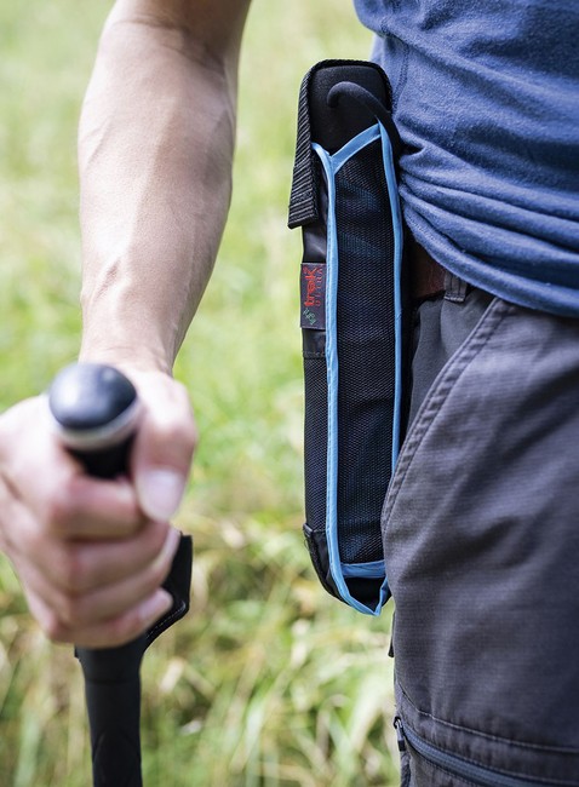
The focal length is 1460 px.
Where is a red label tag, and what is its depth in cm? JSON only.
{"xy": [313, 296], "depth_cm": 80.2}
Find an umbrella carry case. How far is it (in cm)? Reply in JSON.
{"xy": [347, 322], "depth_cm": 79.5}
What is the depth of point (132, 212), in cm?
74.9
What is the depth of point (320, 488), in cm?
81.3
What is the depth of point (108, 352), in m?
0.661
